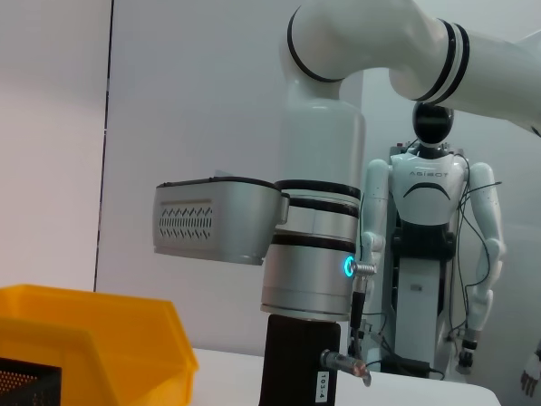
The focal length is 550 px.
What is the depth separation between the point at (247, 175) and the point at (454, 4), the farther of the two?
161.1 centimetres
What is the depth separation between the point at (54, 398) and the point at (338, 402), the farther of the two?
28.2 centimetres
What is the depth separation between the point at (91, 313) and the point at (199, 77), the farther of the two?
27.0 centimetres
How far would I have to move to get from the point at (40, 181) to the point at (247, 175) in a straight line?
28.8 centimetres
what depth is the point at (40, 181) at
73.4 centimetres
